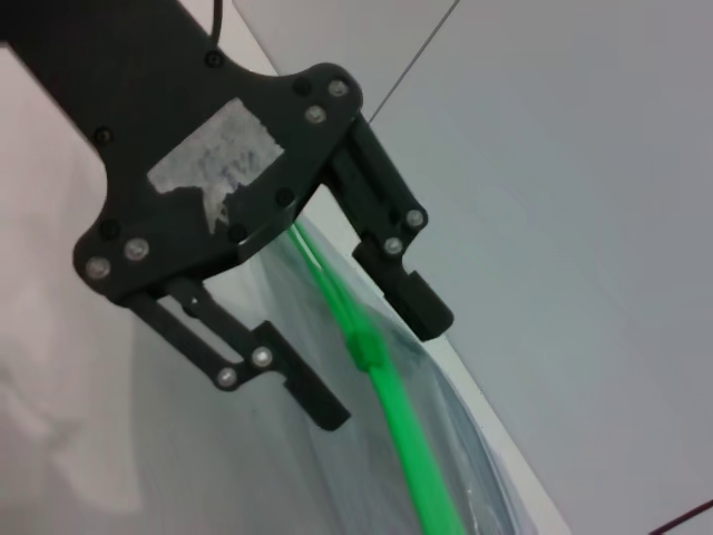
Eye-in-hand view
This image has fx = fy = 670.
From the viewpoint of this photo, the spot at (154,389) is 365 mm away.
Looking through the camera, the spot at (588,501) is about 497 mm away.
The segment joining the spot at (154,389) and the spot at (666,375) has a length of 322 mm.
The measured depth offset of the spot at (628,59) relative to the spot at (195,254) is 271 mm.
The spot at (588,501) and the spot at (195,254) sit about 424 mm from each other.
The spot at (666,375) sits 447 mm from the camera.
